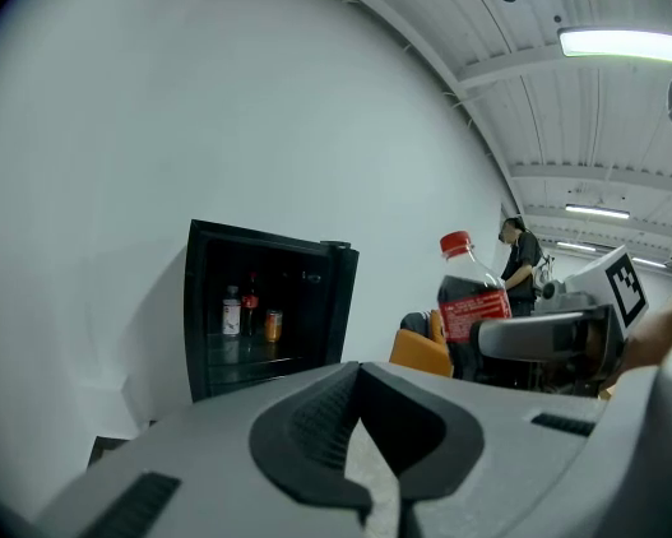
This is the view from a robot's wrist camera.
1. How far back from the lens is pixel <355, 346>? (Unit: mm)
1190mm
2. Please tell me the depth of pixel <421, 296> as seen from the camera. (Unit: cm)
151.8cm
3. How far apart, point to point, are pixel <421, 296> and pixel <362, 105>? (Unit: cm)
146.2cm
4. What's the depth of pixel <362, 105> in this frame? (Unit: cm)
92.5cm
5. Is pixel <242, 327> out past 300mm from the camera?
Yes
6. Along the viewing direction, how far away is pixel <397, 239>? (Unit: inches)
49.0in
